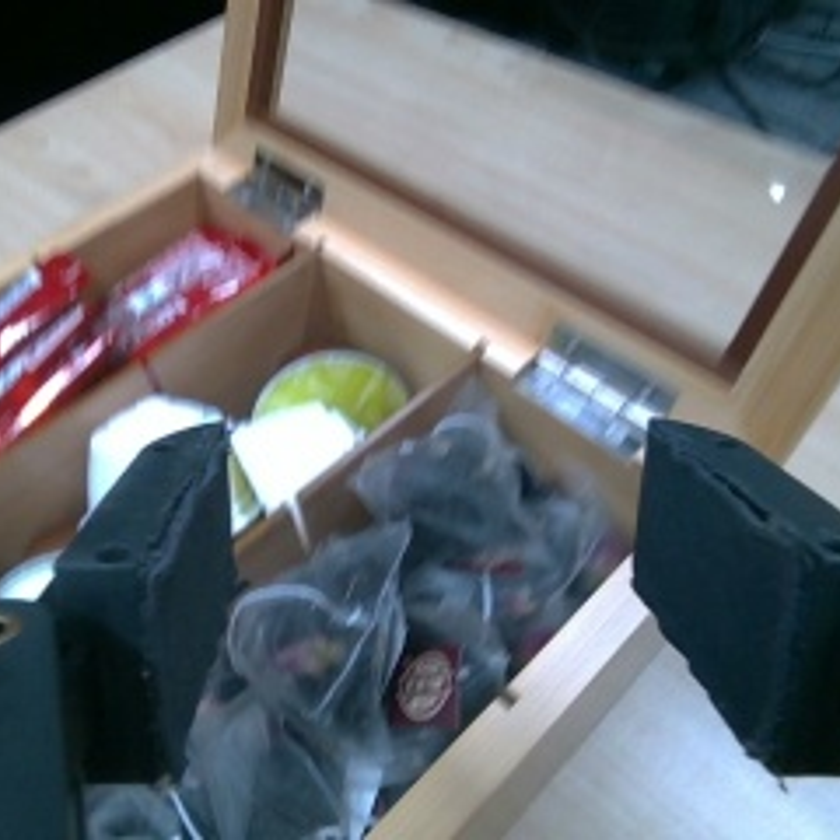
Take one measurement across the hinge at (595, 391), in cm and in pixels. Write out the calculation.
Real span ≈ 2.1 cm
Opposite edges: (572, 426), (617, 359)
Span in pixels = √((617 − 572)² + (426 − 359)²) = 81 px
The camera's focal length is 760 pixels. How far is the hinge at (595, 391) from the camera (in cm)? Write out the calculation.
Depth = focal length × real span ÷ span in pixels = 760 × 2.1 ÷ 81 = 19.7 cm
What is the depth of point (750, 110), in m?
1.489
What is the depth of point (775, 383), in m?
0.174
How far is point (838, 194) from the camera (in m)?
0.154
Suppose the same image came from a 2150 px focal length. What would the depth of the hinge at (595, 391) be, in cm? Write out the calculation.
Depth = focal length × real span ÷ span in pixels = 2150 × 2.1 ÷ 81 = 55.7 cm
